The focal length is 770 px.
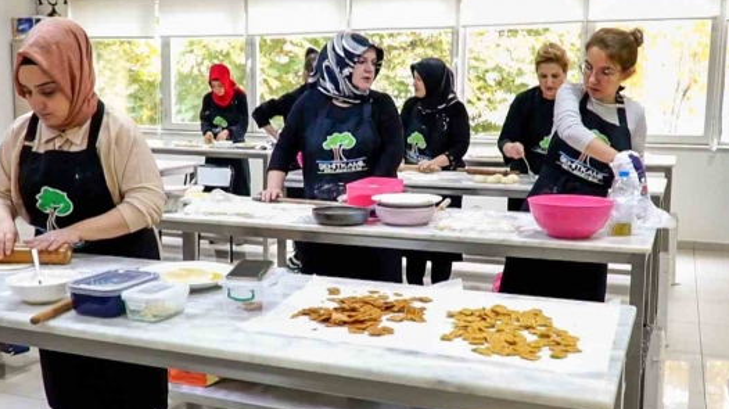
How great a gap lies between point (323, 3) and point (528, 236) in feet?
18.0

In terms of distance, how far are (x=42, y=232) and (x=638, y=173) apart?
5.96 feet

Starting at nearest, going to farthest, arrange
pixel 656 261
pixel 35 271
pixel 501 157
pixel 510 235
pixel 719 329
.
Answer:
pixel 35 271 < pixel 510 235 < pixel 656 261 < pixel 719 329 < pixel 501 157

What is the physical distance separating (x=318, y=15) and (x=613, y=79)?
5210 mm

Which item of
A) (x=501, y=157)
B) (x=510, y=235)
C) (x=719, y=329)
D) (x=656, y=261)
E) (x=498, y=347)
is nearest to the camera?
(x=498, y=347)

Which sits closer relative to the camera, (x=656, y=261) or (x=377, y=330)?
(x=377, y=330)

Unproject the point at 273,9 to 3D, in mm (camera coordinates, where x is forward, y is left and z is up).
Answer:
(7611, 906, 1944)

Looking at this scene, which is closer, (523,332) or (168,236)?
(523,332)

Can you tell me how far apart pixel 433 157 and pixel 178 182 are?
346 centimetres

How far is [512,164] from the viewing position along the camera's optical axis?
15.3ft

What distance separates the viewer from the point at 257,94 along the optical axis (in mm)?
7933

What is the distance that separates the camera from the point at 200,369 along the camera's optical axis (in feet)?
4.51

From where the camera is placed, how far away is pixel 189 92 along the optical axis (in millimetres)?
8177

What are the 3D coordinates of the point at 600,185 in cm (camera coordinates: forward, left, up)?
(277, -84, 7)

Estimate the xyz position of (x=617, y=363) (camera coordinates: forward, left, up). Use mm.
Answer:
(1288, -420, -265)

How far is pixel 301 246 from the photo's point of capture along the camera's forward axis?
2.96m

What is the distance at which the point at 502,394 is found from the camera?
117cm

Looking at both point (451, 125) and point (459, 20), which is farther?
point (459, 20)

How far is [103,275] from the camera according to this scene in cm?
159

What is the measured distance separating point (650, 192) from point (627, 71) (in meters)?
1.80

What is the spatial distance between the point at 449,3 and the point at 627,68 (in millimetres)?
4638

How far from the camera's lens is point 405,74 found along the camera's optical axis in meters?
7.38

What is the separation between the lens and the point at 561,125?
2675 millimetres
